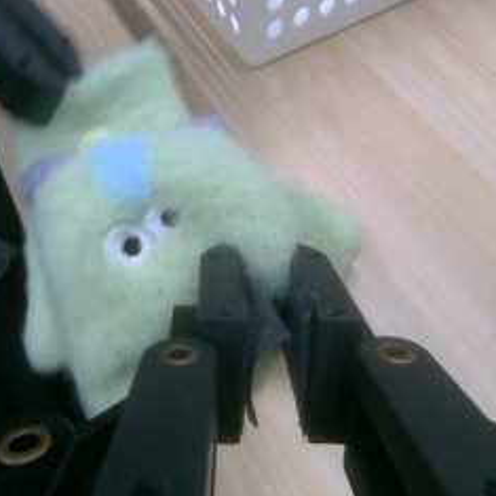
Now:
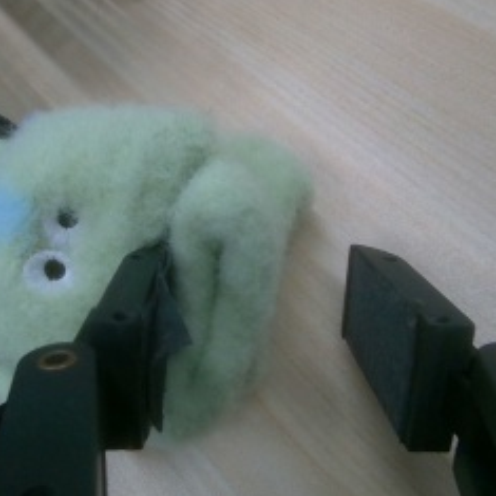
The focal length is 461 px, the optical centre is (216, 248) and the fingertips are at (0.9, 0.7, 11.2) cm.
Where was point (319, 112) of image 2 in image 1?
[370, 195]
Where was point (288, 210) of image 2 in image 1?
[346, 256]
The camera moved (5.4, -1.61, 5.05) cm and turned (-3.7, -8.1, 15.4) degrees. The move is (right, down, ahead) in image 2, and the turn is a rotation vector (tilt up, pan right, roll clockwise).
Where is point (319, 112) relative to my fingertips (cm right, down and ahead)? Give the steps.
In image 1: (370, 195)
Lens distortion: small
Without the rotation = (370, 195) rotated by (3.7, 8.1, -15.4) degrees = (423, 110)
Parallax in x = 423 - 319 = 104 px
Pixels from centre = 423 - 216 = 207 px
Depth = (focal length · move right - pixels from centre · move ahead) / parallax = (461 · 5.4 - 207 · 5.05) / 104 = (2489.4 - 1045.35) / 104 = 1444.05 / 104 = 13.9 cm
Right of the camera = (x - centre x) · depth / focal length = (319 - 216) · 13.9 / 461 = 3.1 cm
Down from the camera = (y - centre y) · depth / focal length = (112 - 248) · 13.9 / 461 = -4.1 cm
From the fingertips = (right, down, depth) - fingertips = (3.1, -4.1, 13.9) - (0.9, 0.7, 11.2) = (2.2, -4.8, 2.7) cm
Is that point where the fingertips would close? no
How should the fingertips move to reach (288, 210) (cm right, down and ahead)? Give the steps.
In image 1: (346, 256)
Lens distortion: small
Without the rotation = (346, 256) rotated by (3.7, 8.1, -15.4) degrees = (413, 180)
Parallax in x = 413 - 288 = 125 px
Pixels from centre = 413 - 216 = 197 px
Depth = (focal length · move right - pixels from centre · move ahead) / parallax = (461 · 5.4 - 197 · 5.05) / 125 = (2489.4 - 994.85) / 125 = 1494.55 / 125 = 12.0 cm
Right of the camera = (x - centre x) · depth / focal length = (288 - 216) · 12.0 / 461 = 1.9 cm
Down from the camera = (y - centre y) · depth / focal length = (210 - 248) · 12.0 / 461 = -1.0 cm
From the fingertips = (right, down, depth) - fingertips = (1.9, -1.0, 12.0) - (0.9, 0.7, 11.2) = (1.0, -1.7, 0.8) cm
Is that point where the fingertips would close? maybe
